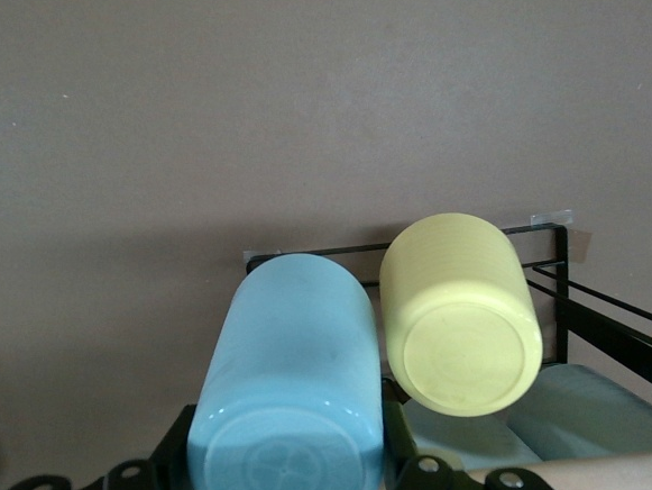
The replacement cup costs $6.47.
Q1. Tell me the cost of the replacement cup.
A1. The replacement cup costs $6.47.

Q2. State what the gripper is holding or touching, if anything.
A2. The gripper appears to be holding the light blue cup between its black parts.

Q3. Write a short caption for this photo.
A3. Blue and yellow cups by a wall

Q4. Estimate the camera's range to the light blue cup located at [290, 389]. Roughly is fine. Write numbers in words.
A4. twelve centimetres

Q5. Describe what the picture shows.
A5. A light blue cup and a pale yellow cup are seen with their bases toward the camera, in front of a black wire frame and a plain greyish-brown wall.

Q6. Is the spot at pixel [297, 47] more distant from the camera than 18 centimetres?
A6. yes

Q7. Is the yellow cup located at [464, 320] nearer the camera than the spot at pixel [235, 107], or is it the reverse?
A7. the yellow cup located at [464, 320]

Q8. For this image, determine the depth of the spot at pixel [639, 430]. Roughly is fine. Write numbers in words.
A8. twenty centimetres

